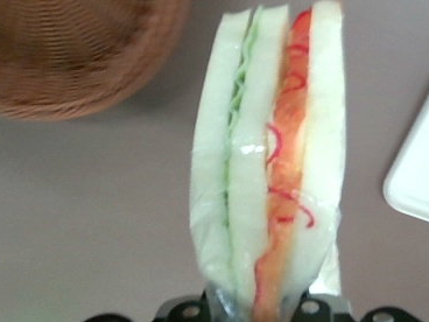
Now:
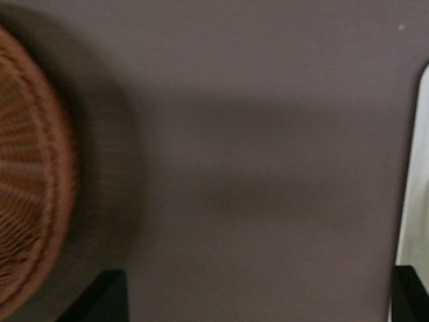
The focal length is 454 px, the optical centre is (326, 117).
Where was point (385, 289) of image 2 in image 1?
[387, 159]
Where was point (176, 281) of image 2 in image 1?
hidden
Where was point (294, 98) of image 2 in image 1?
out of view
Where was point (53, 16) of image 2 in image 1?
out of view
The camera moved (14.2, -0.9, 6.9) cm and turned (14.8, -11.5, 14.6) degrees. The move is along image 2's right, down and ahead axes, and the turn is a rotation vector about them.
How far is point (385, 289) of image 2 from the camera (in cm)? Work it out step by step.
In image 1: (387, 159)
Lens distortion: small
Without the rotation = (387, 159) rotated by (-14.8, 11.5, -14.6) degrees = (515, 256)
Parallax in x = 515 - 385 = 130 px
Pixels from centre = 515 - 326 = 189 px
Depth = (focal length × move right - pixels from centre × move ahead) / parallax = (454 × 14.2 - 189 × 6.9) / 130 = (6446.8 - 1304.1) / 130 = 5142.7 / 130 = 39.6 cm
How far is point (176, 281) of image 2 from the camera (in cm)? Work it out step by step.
In image 1: hidden, so can't triangulate
Estimated depth ≈ 40.7 cm
